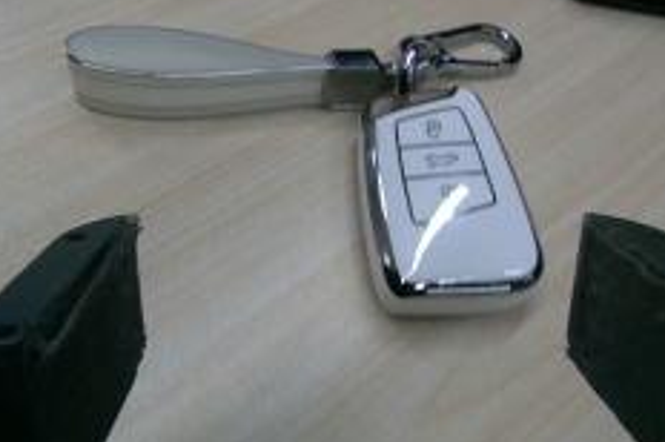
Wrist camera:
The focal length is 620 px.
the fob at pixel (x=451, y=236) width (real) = 4.0 centimetres
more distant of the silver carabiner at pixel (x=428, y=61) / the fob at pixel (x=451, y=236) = the silver carabiner
